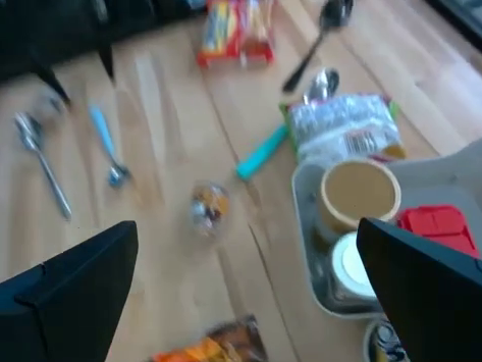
Query: What lateral offset separates the tray at (469, 178) from the gripper's fingertips? Use a full sentence.
Result: Relative to the jaws, the side-to-side position of the tray at (469, 178) is 23.6 centimeters right.
Query: Give the along-axis distance from the fingertip plane to the tray at (469, 178). Use a full sentence.
Result: Measured along the approach axis, the fingertips are short of the tray at (469, 178) by 21.3 centimeters.
